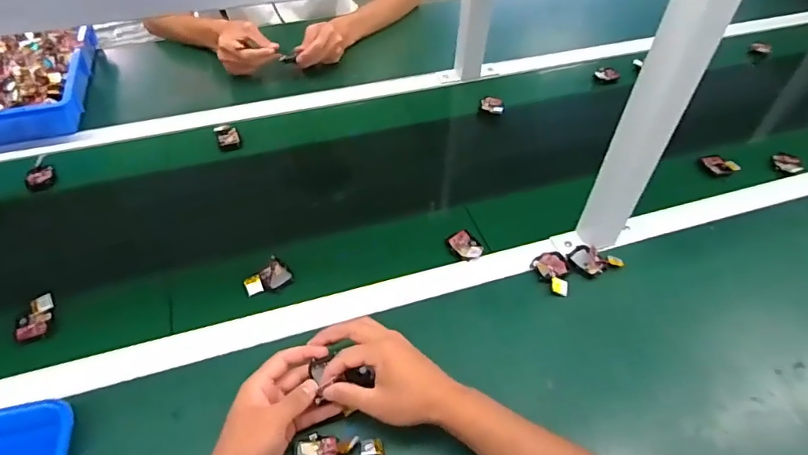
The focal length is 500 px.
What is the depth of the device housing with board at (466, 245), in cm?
67.7
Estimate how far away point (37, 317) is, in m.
0.574
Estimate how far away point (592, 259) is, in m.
0.653
